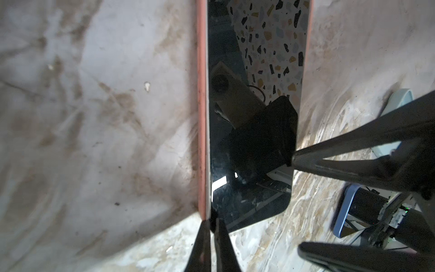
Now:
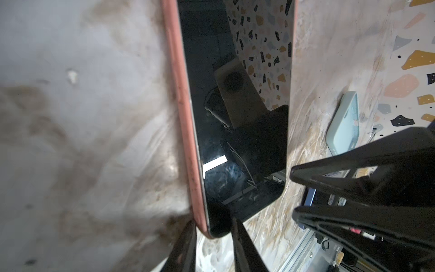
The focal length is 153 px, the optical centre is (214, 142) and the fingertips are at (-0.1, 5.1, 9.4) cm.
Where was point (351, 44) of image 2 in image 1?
[401, 37]
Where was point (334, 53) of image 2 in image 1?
[375, 49]
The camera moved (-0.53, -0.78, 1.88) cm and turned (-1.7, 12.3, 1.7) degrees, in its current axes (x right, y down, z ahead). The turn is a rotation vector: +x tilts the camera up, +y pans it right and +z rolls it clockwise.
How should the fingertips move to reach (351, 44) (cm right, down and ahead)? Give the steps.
In image 1: (401, 37)
Lens distortion: small
With the camera's turn undone = (401, 37) rotated by (1.7, -12.3, -1.7) degrees = (335, 47)
Disparity in x = 335 - 351 = -16 px
Pixels from centre = 335 - 214 = 121 px
Depth = (focal length * move right - pixels from centre * move ahead) / disparity = (153 * (-0.53) - 121 * 1.88) / (-16) = (-81.09 - 227.48) / (-16) = -308.57 / (-16) = 19.3 cm
Right of the camera ~ 17.3 cm
Down from the camera ~ -11.7 cm
Offset = (right, down, depth) - fingertips = (17.3, -11.7, 19.3) - (-0.1, 5.1, 9.4) = (17.4, -16.8, 9.9) cm
Between the fingers? no
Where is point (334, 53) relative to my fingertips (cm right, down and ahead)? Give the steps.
In image 1: (375, 49)
Lens distortion: small
With the camera's turn undone = (375, 49) rotated by (1.7, -12.3, -1.7) degrees = (317, 55)
Disparity in x = 317 - 334 = -17 px
Pixels from centre = 317 - 214 = 103 px
Depth = (focal length * move right - pixels from centre * move ahead) / disparity = (153 * (-0.53) - 103 * 1.88) / (-17) = (-81.09 - 193.64) / (-17) = -274.73 / (-17) = 16.2 cm
Right of the camera ~ 12.7 cm
Down from the camera ~ -8.8 cm
Offset = (right, down, depth) - fingertips = (12.7, -8.8, 16.2) - (-0.1, 5.1, 9.4) = (12.8, -13.9, 6.8) cm
Between the fingers? no
